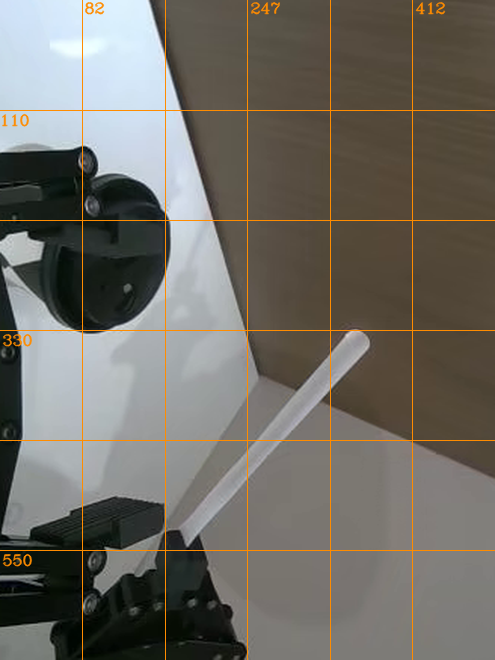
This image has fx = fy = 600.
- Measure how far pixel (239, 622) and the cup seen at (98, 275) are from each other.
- around 52.8 cm
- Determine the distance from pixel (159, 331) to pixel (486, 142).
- around 34.4 cm
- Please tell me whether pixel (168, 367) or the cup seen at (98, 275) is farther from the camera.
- pixel (168, 367)
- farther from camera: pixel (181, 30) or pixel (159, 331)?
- pixel (159, 331)
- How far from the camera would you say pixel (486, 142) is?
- around 35.9 cm
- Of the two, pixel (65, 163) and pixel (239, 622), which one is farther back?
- pixel (239, 622)
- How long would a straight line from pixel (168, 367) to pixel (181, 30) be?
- around 32.3 cm
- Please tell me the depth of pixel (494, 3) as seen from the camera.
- around 29.5 cm
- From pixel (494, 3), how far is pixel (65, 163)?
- around 25.6 cm
